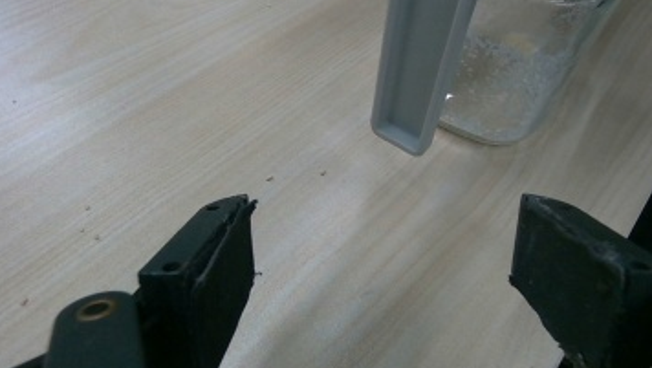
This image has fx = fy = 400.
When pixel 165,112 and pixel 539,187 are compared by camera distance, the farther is pixel 165,112.
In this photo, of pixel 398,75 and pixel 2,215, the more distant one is pixel 2,215.
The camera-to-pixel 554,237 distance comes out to 0.077 m.
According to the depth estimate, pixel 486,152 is 0.164 m from the camera.
